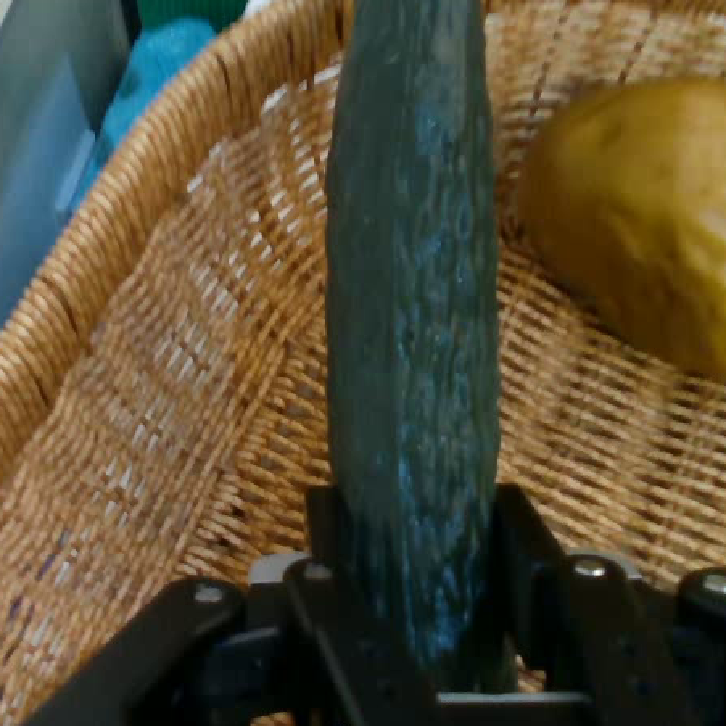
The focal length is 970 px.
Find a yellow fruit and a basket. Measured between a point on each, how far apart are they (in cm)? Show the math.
Yellow fruit: at (633, 195), depth ≈ 23.7 cm
Basket: at (132, 441), depth ≈ 25.4 cm
Offset in the image plane ≈ 13.7 cm
Depth offset = 25.4 - 23.7 = 1.7 cm
Distance = √(offset in the image plane² + depth offset²) = √(13.7² + 1.7²) = 13.8 cm
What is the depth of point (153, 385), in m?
0.26
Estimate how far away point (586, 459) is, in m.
0.27
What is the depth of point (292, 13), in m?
0.24
